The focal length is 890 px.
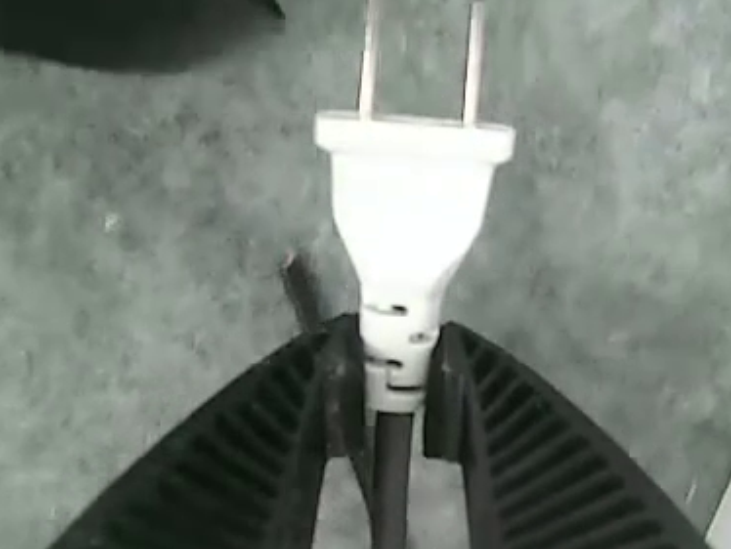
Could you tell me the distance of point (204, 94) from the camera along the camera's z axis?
6.05 inches

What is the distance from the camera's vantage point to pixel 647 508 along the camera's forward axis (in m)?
0.093

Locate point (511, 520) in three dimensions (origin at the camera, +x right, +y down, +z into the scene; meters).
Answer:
(0.015, 0.026, 0.095)

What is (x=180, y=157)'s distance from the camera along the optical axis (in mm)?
157

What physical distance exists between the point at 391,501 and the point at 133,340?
2.40 inches

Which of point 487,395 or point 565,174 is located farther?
point 565,174

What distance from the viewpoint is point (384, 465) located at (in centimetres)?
13.1

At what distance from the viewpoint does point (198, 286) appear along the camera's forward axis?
16.4cm

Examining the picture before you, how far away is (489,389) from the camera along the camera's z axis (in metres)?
0.117

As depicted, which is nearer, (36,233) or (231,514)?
(231,514)

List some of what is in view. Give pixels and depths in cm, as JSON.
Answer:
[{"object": "white two-prong plug", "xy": [407, 176], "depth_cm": 11.2}]

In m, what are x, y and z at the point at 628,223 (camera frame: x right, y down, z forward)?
(0.048, -0.009, 0.160)

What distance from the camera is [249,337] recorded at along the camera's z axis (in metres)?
0.167

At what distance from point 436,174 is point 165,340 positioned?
0.075 meters

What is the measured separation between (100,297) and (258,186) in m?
0.035

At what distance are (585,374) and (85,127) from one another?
0.101 m

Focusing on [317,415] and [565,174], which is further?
[565,174]

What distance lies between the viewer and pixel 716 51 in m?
0.151
